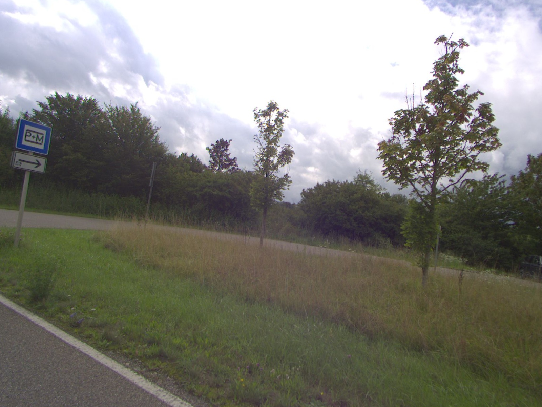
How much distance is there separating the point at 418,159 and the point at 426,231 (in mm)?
1815

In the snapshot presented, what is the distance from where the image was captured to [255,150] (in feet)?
40.4

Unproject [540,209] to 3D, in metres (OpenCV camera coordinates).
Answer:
(21.88, 0.44, 26.42)

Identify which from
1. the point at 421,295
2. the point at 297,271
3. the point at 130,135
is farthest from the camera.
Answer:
the point at 130,135

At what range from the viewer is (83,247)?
8938 millimetres

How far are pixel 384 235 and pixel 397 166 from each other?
17513 millimetres

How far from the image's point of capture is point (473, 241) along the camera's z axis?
2587cm

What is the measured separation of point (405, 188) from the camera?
8.11 m

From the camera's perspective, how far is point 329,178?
98.8 ft

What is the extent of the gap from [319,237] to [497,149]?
55.8ft

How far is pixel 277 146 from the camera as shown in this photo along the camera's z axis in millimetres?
12643

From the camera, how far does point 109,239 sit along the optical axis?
31.4 feet

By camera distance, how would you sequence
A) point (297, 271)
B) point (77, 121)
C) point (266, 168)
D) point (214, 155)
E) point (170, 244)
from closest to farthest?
point (297, 271)
point (170, 244)
point (266, 168)
point (77, 121)
point (214, 155)

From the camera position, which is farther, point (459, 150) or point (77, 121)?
point (77, 121)

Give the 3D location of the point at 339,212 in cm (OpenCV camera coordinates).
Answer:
(516, 63, 2486)

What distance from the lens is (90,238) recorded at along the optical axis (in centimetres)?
1007

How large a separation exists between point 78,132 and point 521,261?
34.1 m

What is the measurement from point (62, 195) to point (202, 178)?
31.5ft

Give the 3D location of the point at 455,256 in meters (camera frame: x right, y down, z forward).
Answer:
(12.87, 3.55, 22.80)

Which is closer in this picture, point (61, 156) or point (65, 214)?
point (65, 214)

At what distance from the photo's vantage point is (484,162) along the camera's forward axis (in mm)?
7480

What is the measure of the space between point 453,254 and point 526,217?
862cm

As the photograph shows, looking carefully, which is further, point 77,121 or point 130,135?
point 77,121
